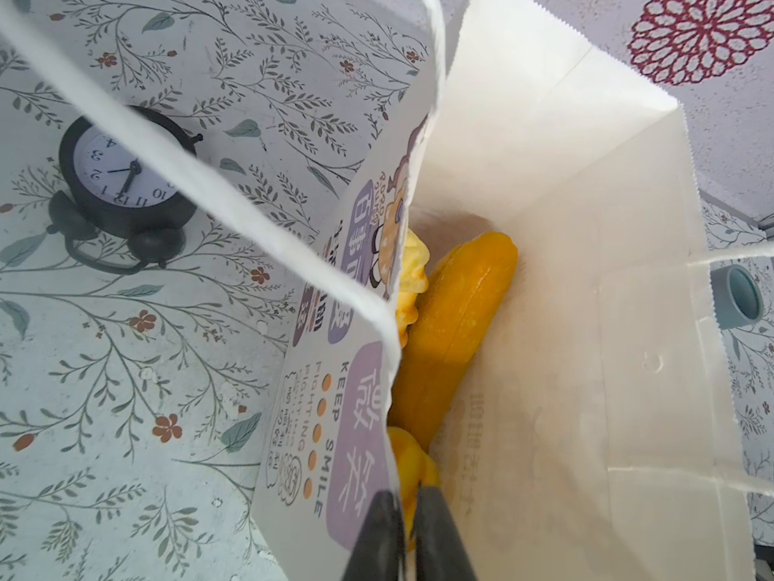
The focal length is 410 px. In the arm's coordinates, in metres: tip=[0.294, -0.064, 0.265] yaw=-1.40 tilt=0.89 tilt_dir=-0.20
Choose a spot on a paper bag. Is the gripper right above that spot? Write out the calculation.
Paper bag: at (608, 550)
Spot straight below the gripper: (348, 489)
Offset right in the picture ≈ 0.104 m
Offset up in the picture ≈ -0.025 m
Picture right, in the arm's axes = (cos(yaw), sin(yaw)) = (cos(-1.40), sin(-1.40)) = (0.170, -0.985)
Picture up, in the arm's axes = (-sin(yaw), cos(yaw)) = (0.985, 0.170)
Move = offset right × picture right + offset up × picture up = 0.104 × (0.170, -0.985) + (-0.025) × (0.985, 0.170) = (-0.007, -0.107) m
Goal = tip + move = (0.294, -0.064) + (-0.007, -0.107) = (0.287, -0.171) m
Length of the move = √((-0.007)² + (-0.107)²) = 0.107 m
Lined up (within 0.02 m)? 0.107 ≥ 0.02, so no
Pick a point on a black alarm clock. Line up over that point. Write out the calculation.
Black alarm clock: at (122, 199)
Spot straight below the gripper: (348, 489)
Offset right in the picture ≈ -0.124 m
Offset up in the picture ≈ 0.169 m
Picture right, in the arm's axes = (cos(yaw), sin(yaw)) = (cos(-1.40), sin(-1.40)) = (0.170, -0.985)
Picture up, in the arm's axes = (-sin(yaw), cos(yaw)) = (0.985, 0.170)
Move = offset right × picture right + offset up × picture up = -0.124 × (0.170, -0.985) + 0.169 × (0.985, 0.170) = (0.145, 0.151) m
Goal = tip + move = (0.294, -0.064) + (0.145, 0.151) = (0.439, 0.087) m
Length of the move = √(0.145² + 0.151²) = 0.209 m
Lined up before moving (within 0.02 m)? 0.209 ≥ 0.02, so no
